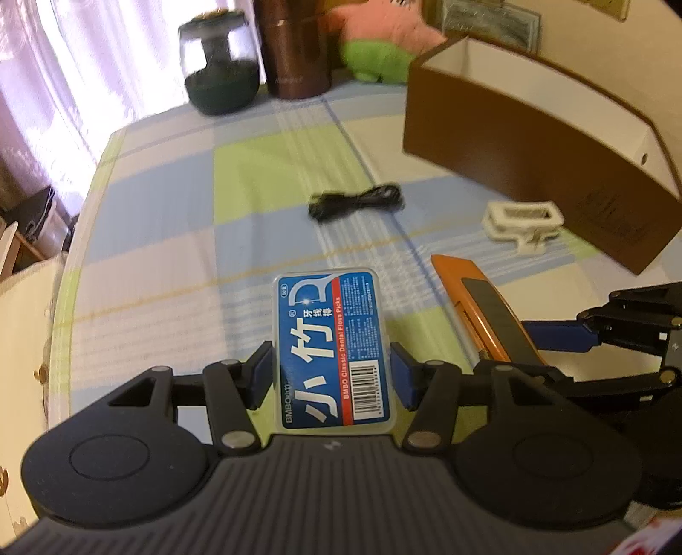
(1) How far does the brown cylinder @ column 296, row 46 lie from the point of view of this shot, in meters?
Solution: 0.380 m.
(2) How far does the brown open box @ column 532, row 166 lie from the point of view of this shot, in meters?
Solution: 0.262 m.
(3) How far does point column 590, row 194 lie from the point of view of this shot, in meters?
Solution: 0.234 m.
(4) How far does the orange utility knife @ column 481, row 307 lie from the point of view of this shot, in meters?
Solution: 0.169 m.
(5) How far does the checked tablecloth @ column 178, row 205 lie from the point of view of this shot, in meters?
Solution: 0.327 m.
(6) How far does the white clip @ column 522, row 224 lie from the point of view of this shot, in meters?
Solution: 0.257 m.
